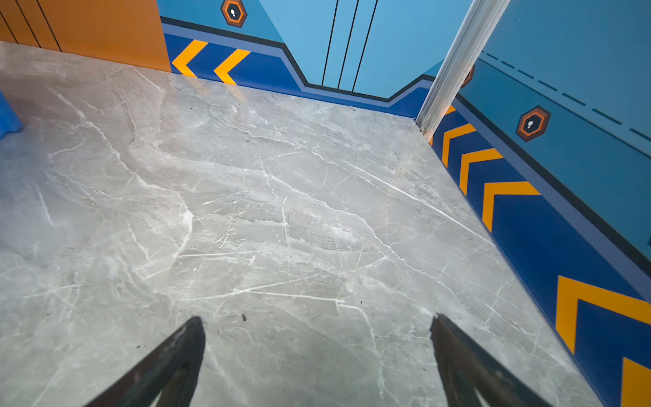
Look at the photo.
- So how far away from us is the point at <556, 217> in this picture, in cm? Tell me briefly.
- 29.5cm.
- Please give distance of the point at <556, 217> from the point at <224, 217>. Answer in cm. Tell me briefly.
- About 41.2cm apart.
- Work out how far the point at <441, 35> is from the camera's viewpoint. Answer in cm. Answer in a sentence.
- It's about 46.5cm away.
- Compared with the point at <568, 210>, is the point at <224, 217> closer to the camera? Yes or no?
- yes
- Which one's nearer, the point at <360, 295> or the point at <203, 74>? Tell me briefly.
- The point at <360, 295>.
